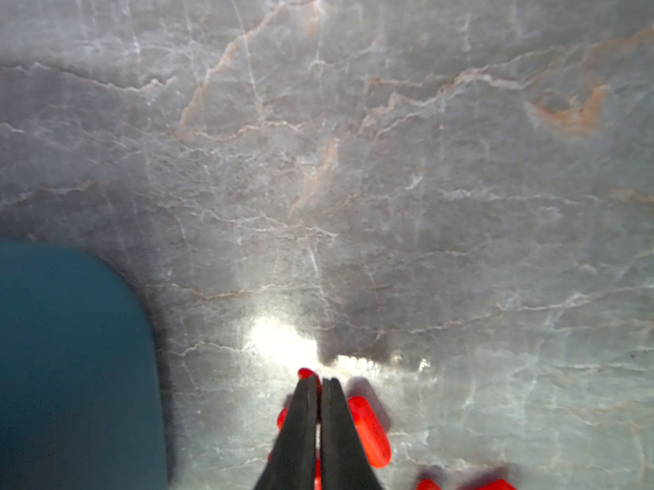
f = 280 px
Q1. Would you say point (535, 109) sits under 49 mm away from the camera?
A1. No

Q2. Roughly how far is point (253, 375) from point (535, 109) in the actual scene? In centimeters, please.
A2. Just about 13.2 cm.

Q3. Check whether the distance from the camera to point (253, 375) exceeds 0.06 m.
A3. Yes

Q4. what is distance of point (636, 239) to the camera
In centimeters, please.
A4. 9.0 cm or so.

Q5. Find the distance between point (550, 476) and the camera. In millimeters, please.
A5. It's roughly 111 mm from the lens.

